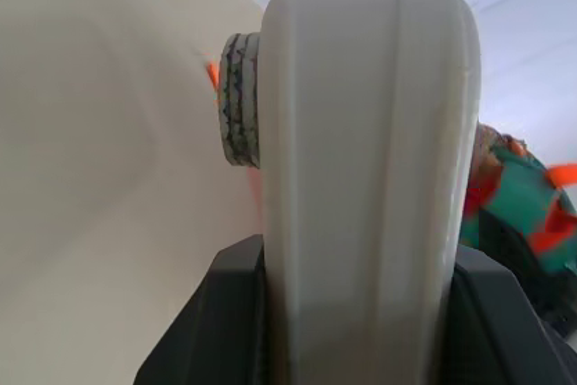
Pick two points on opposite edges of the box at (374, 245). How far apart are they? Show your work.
Real size ≈ 2.5 cm
Endpoints: (264, 245), (457, 245)
Size in the image = 457 - 264 = 193 px
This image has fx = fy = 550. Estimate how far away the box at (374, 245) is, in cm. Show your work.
Distance from the camera = focal length · real size / size in the image = 550 · 2.5 / 193 = 7.1 cm
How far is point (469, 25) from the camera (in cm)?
6.8
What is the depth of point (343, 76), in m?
0.067
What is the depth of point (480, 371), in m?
0.063
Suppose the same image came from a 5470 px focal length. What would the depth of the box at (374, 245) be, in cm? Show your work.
Distance from the camera = focal length · real size / size in the image = 5470 · 2.5 / 193 = 70.9 cm
